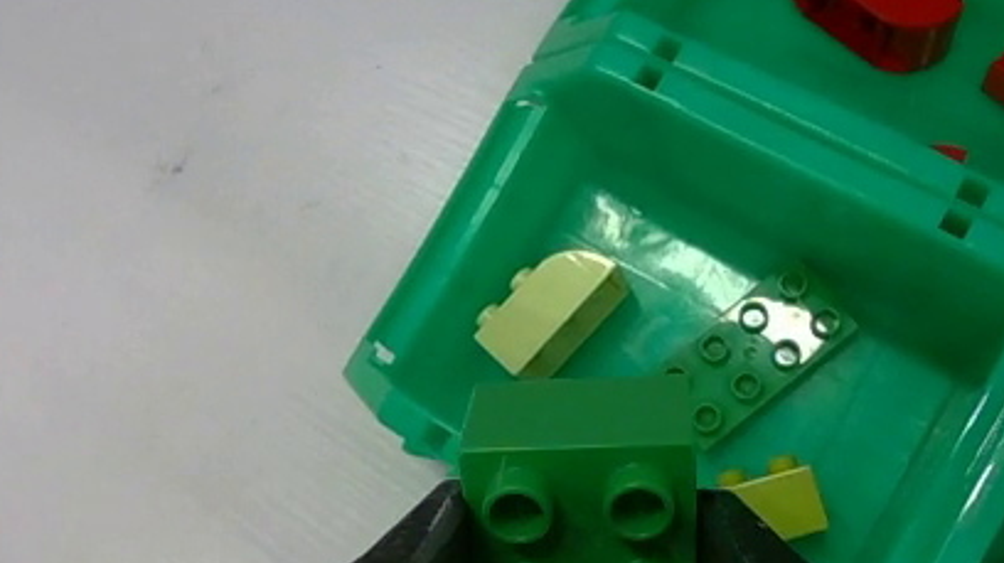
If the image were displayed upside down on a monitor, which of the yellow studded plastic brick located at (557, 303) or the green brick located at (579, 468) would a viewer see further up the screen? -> The green brick
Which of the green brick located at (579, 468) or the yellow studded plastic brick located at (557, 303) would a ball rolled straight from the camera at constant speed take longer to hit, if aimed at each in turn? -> The yellow studded plastic brick
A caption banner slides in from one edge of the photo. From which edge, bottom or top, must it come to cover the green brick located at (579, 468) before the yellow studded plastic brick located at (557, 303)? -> Bottom
